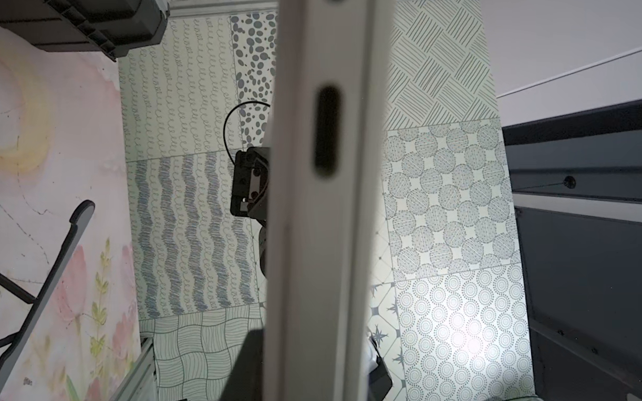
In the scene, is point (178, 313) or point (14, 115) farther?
point (178, 313)

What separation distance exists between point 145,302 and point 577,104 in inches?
84.04

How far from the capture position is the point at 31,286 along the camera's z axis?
0.433 metres

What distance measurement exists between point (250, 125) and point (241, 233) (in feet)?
0.816

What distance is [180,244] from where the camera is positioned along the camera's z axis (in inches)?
33.51

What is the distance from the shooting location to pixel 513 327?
995 millimetres

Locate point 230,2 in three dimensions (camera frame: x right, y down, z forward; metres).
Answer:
(-0.223, -0.456, 0.801)

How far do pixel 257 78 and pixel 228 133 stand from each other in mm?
146

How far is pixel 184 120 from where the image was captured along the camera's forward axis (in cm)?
83.0

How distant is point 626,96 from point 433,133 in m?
1.323

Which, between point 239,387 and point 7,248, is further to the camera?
point 7,248

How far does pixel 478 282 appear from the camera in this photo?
96.5 cm

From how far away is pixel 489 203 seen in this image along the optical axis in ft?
3.120

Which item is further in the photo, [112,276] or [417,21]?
[417,21]

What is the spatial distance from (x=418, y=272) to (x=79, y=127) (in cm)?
79.8

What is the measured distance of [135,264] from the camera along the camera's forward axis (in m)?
0.838

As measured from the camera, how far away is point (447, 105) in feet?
3.026

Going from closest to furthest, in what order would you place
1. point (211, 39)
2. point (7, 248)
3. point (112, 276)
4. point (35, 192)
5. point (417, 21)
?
1. point (7, 248)
2. point (35, 192)
3. point (112, 276)
4. point (211, 39)
5. point (417, 21)

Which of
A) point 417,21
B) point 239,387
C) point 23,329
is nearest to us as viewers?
point 239,387

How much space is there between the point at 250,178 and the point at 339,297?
1.055 ft

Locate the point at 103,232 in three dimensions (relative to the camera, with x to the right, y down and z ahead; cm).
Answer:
(-39.7, 5.3, 62.8)

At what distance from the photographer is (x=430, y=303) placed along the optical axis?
949mm

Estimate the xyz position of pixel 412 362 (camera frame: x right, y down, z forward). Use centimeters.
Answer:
(21.9, 36.6, 95.7)
